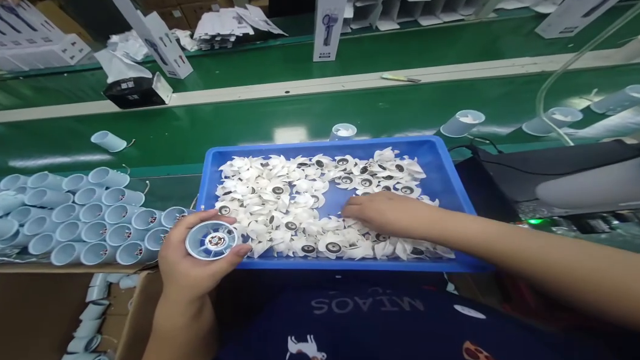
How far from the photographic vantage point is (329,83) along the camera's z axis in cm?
63.3

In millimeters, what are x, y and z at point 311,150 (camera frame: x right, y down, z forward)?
(-20, -79, 411)

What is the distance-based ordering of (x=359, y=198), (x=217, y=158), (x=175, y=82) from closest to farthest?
(x=359, y=198)
(x=217, y=158)
(x=175, y=82)

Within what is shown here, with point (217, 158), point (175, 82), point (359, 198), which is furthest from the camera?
point (175, 82)

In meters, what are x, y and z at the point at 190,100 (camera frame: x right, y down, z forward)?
(-0.417, -0.341, 0.571)

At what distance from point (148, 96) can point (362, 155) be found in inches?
25.88

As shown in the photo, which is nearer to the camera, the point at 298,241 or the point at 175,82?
the point at 298,241

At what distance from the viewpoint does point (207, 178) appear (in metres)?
0.33

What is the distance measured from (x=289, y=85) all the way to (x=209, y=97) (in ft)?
0.85

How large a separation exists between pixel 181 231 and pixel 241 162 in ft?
0.77

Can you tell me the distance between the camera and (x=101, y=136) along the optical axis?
406 millimetres

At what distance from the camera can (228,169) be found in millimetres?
370

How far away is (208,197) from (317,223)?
0.21 m

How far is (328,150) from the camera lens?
416mm

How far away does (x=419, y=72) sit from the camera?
0.66m

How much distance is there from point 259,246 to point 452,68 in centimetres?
82.0

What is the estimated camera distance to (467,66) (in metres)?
0.69

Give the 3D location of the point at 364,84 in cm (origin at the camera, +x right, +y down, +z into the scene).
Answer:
(12.1, -36.8, 63.9)

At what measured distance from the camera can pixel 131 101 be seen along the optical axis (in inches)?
19.89

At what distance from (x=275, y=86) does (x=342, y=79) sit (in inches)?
7.92

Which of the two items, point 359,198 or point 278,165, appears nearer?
point 359,198

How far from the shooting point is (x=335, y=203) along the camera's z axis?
16.43 inches

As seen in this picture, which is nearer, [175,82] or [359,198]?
[359,198]
